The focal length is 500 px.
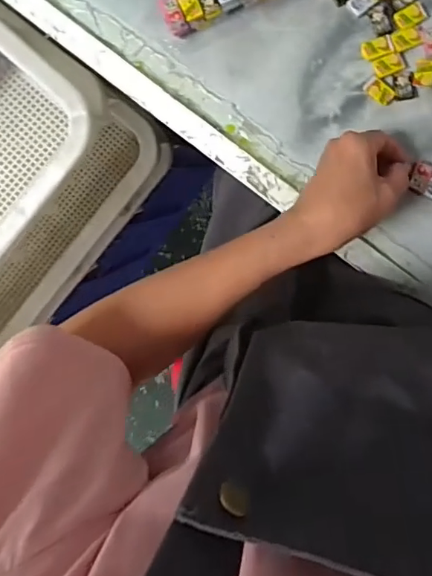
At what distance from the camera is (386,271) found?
447 mm

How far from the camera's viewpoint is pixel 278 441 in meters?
0.264

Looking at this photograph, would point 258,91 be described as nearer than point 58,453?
No

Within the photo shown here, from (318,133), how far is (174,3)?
0.175 meters

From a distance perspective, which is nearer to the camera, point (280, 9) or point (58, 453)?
point (58, 453)

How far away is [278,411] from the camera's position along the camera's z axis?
0.899ft

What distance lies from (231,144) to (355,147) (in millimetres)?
131

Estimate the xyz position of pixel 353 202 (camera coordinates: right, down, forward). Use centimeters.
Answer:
(10.3, -6.4, 36.0)

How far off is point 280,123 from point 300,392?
0.835 ft

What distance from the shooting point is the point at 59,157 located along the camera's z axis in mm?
460

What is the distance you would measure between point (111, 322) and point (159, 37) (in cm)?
26.2

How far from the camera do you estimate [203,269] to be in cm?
37.7

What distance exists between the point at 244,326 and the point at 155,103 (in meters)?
0.217

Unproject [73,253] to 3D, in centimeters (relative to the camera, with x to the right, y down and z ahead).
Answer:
(-16.2, -4.9, 62.6)

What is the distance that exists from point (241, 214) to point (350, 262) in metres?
0.149

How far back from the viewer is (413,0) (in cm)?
37.9

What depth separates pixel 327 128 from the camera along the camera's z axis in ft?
1.406

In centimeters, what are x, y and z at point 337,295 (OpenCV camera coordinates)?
(10.6, 0.4, 43.9)

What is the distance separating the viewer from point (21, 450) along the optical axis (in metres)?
0.281

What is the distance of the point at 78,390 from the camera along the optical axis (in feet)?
1.022
